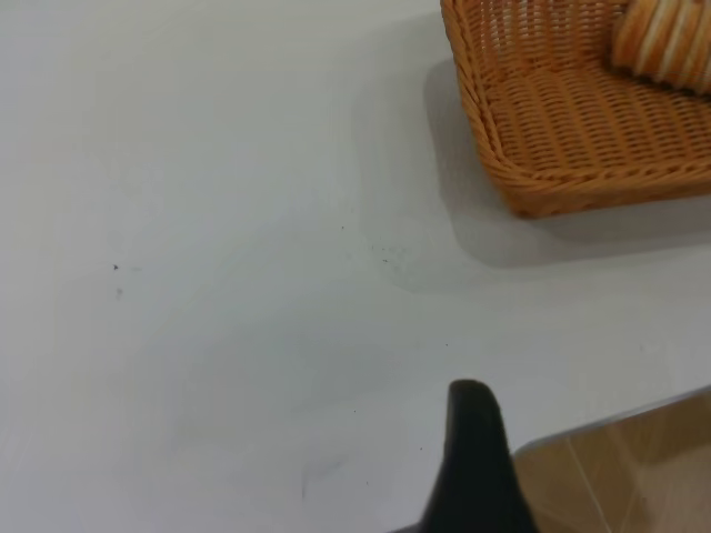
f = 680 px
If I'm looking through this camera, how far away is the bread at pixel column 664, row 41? 19.7 inches.
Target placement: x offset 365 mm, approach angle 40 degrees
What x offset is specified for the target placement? 365 mm
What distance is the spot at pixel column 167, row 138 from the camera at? 21.8 inches.
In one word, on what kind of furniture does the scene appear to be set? Table
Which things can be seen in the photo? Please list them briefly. A wicker basket, a bread-like item, a white tabletop, a dark gripper part and a brown floor
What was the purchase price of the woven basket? The photo cannot tell.
